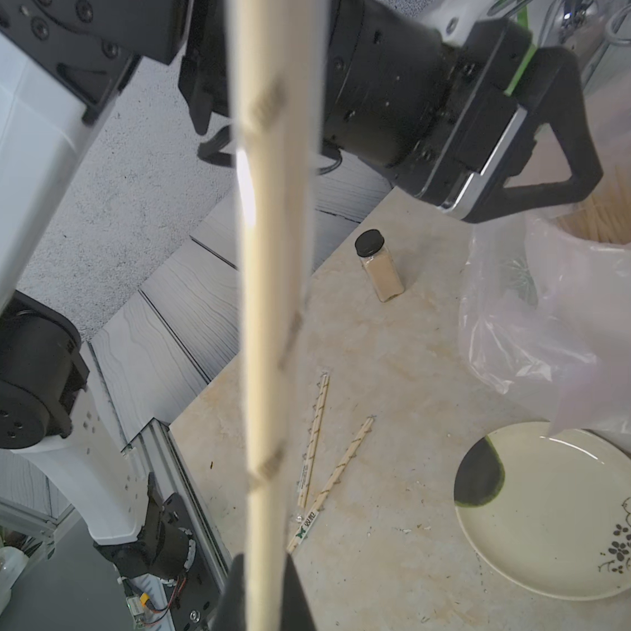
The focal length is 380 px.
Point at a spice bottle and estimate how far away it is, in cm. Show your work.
Pixel: (380, 265)
Opposite edges: (364, 231), (391, 298)
Apparent size = √((391 - 364)² + (298 - 231)²) = 72 px
True size ≈ 11.0 cm
Distance from the camera = focal length · true size / apparent size = 380 · 11.0 / 72 = 58.1 cm
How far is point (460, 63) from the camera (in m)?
0.158
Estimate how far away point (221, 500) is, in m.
0.560
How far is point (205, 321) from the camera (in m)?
0.741
